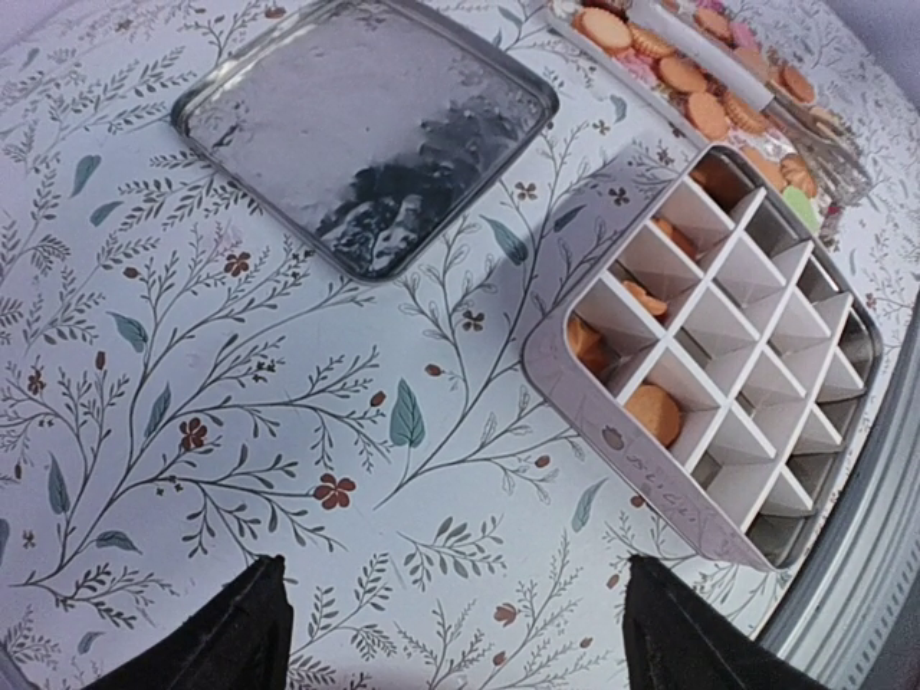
Prompt: From the camera's view, if a tape measure were pulled out from the orange cookie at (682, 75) to reach the gripper, which way would it extend, right or left? Answer in JSON.
Response: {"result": "left"}

Prompt: In a 180-degree rotated copy of this photo, is the gripper to the left of the orange cookie? Answer in JSON.
Response: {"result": "no"}

